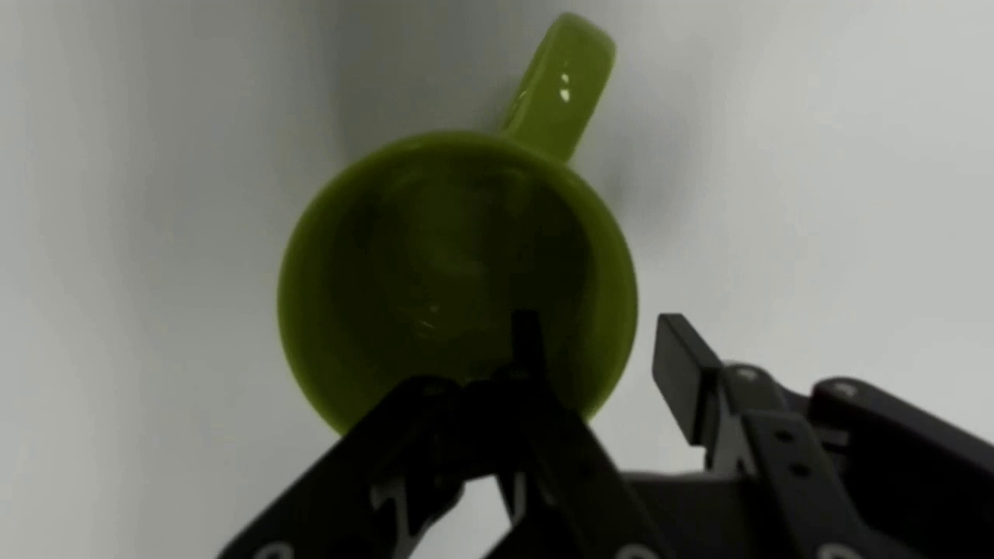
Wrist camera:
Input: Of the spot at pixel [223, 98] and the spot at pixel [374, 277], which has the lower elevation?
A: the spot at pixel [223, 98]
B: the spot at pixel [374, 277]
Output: A
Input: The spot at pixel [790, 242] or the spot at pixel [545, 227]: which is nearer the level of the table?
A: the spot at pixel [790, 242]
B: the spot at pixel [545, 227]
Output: A
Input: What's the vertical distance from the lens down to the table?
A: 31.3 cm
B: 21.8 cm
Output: B
